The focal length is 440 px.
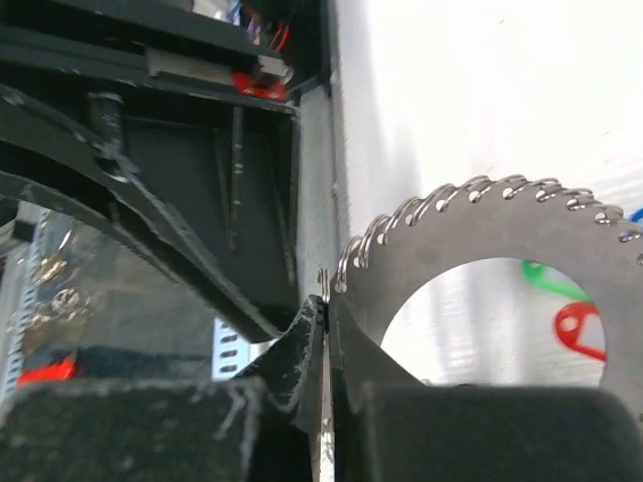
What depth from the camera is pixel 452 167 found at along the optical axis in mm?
255

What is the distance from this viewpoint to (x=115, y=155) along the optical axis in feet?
0.406

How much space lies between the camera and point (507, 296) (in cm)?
21.6

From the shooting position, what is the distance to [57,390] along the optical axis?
34mm

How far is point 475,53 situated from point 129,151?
0.219 m

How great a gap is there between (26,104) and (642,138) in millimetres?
239

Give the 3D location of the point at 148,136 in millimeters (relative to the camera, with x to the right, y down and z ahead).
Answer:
(-54, -33, 140)

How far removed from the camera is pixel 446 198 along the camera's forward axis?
151mm

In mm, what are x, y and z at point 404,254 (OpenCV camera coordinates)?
(30, 5, 159)

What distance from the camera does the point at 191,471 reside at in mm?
30

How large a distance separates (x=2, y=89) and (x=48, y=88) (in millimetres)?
13

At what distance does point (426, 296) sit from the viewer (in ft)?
0.793

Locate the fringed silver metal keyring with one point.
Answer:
(501,243)

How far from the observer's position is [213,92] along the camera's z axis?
0.142 meters

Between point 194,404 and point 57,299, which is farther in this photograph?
point 57,299

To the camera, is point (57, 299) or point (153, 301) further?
point (57, 299)

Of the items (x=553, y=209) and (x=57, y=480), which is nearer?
(x=57, y=480)

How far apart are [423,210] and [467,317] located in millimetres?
95
